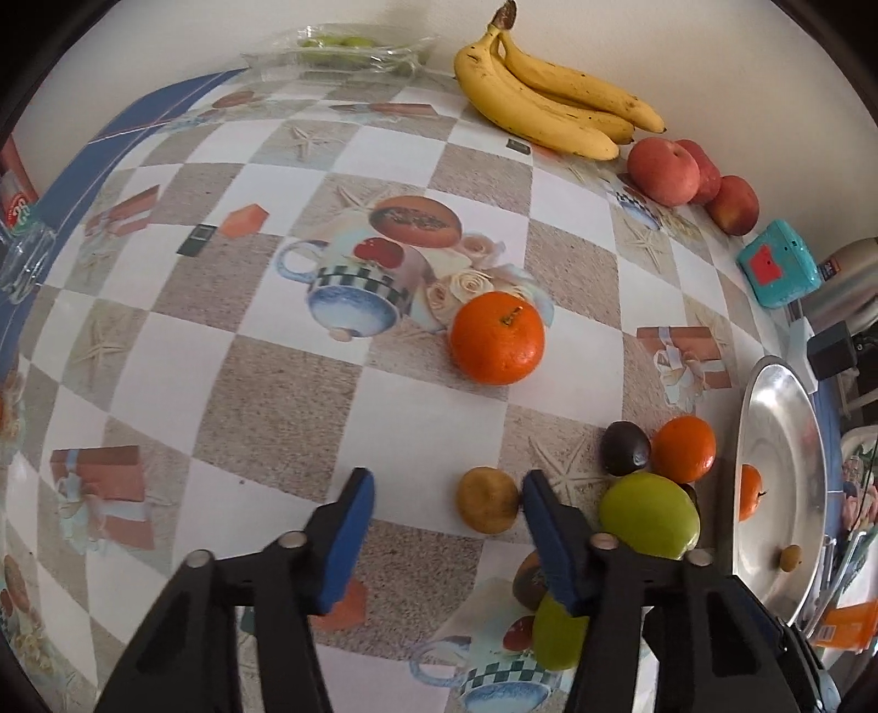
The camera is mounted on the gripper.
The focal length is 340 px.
Tell me the width of the orange seen at [498, 335] in the real world. (Unit: m) Return JSON. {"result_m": 0.039}
checking depth order, the apple seen at [663, 169] or the orange seen at [498, 335] nearer the camera? Return JSON. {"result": "orange"}
distance from camera to the brown fruit seen at [486, 491], in m? Return JSON. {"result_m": 0.118}
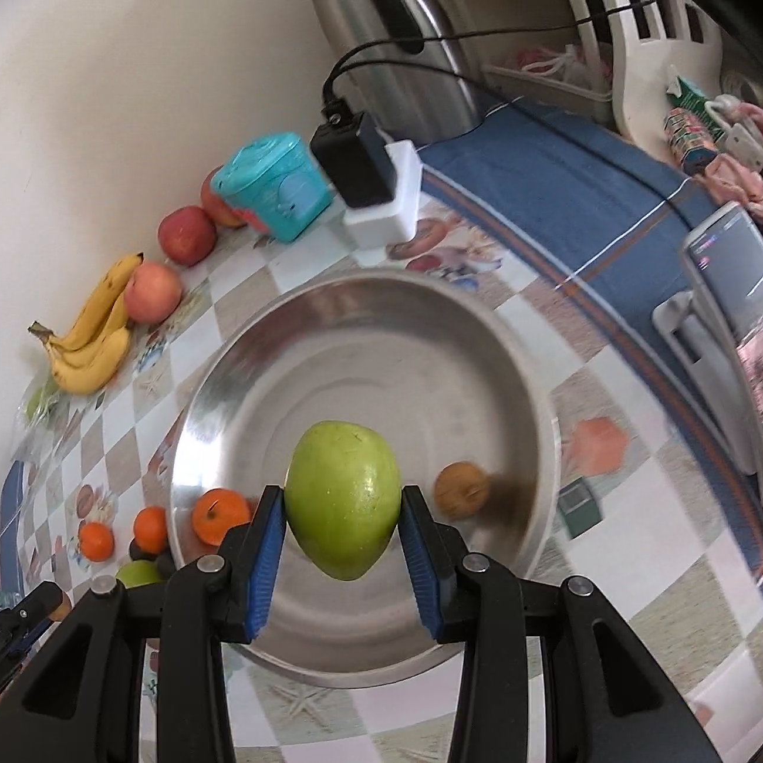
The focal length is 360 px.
Tell me the width of the green fruit seen at [344, 483] in the real world. (Unit: m) Return JSON. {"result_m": 0.036}
checking depth order, the green fruit seen at [344, 483] or the metal dish seen at [397, 353] nearer the camera? Return JSON. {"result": "green fruit"}
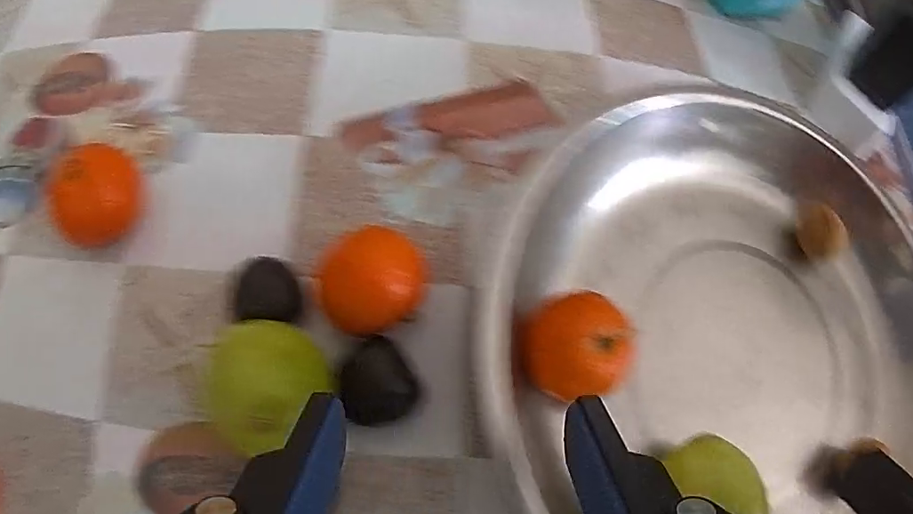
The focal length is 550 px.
checking depth order, the orange seen at [373, 275] or the steel bowl seen at [664, 207] nearer the camera? Return JSON. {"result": "orange"}
